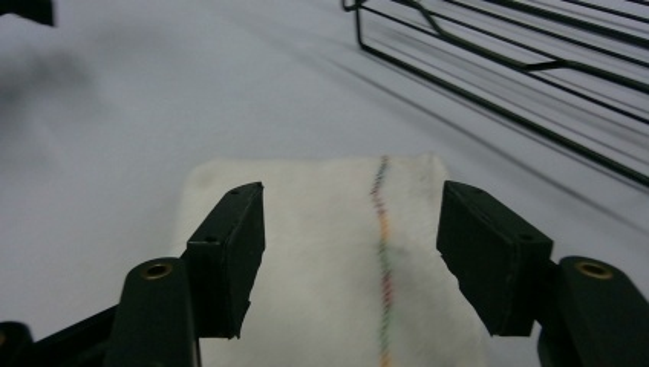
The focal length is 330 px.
[request] Find how much deeper the spot at pixel [409, 320] is than the spot at pixel [455, 227] in this image. Answer in a sentence.
[reply] Along the optical axis, the spot at pixel [409, 320] is offset behind the spot at pixel [455, 227] by 0.047 meters.
